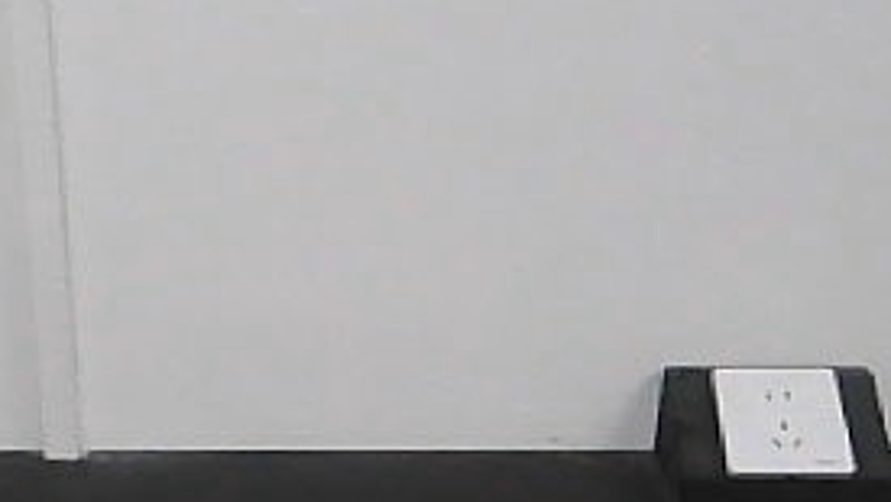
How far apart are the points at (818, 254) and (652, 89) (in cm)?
16.7
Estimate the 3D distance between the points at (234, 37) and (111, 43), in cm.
7.9
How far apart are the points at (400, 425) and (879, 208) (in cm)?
35.6
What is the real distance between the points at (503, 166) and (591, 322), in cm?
12.6
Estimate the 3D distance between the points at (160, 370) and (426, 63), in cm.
28.2
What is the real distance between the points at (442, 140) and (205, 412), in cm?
25.4
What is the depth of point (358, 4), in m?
1.02
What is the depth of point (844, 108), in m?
1.05
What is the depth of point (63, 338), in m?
1.11
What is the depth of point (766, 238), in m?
1.09
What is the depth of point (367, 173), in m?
1.07
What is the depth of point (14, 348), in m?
1.12
